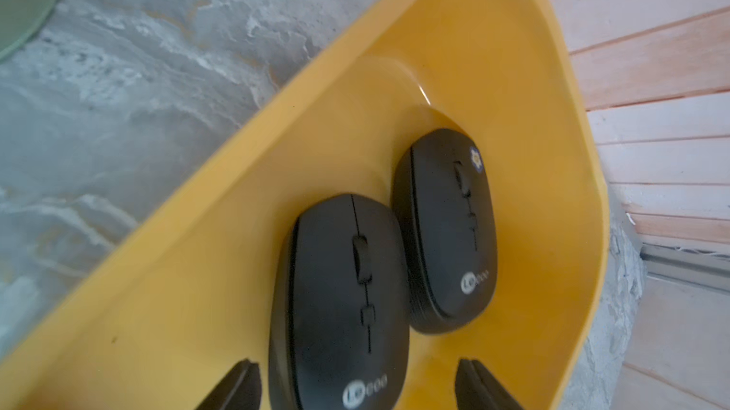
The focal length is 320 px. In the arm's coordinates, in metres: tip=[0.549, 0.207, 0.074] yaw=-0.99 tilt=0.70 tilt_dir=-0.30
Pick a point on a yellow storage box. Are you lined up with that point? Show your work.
Yellow storage box: at (454, 57)
Going straight down, the gripper lands at: (326, 342)
Error right in the image ≈ 0.056 m
Error up in the image ≈ 0.103 m
Image right, in the arm's axes = (cos(yaw), sin(yaw)) = (cos(-0.99), sin(-0.99)) = (0.549, -0.836)
Image up, in the arm's axes = (-sin(yaw), cos(yaw)) = (0.836, 0.549)
Move = error right × image right + error up × image up = 0.056 × (0.549, -0.836) + 0.103 × (0.836, 0.549) = (0.117, 0.010) m
Goal = tip + move = (0.549, 0.207) + (0.117, 0.010) = (0.666, 0.217) m
Distance to move = √(0.117² + 0.010²) = 0.117 m
Lined up (within 0.02 m)? 0.117 ≥ 0.02, so no
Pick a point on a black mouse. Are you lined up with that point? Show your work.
Black mouse: at (339, 312)
Going straight down, the gripper lands at: (326, 342)
Error right in the image ≈ 0.005 m
Error up in the image ≈ 0.008 m
Image right, in the arm's axes = (cos(yaw), sin(yaw)) = (cos(-0.99), sin(-0.99)) = (0.549, -0.836)
Image up, in the arm's axes = (-sin(yaw), cos(yaw)) = (0.836, 0.549)
Move = error right × image right + error up × image up = 0.005 × (0.549, -0.836) + 0.008 × (0.836, 0.549) = (0.009, 0.000) m
Goal = tip + move = (0.549, 0.207) + (0.009, 0.000) = (0.558, 0.207) m
Distance to move = √(0.009² + 0.000²) = 0.009 m
Lined up (within 0.02 m)? 0.009 < 0.02, so yes
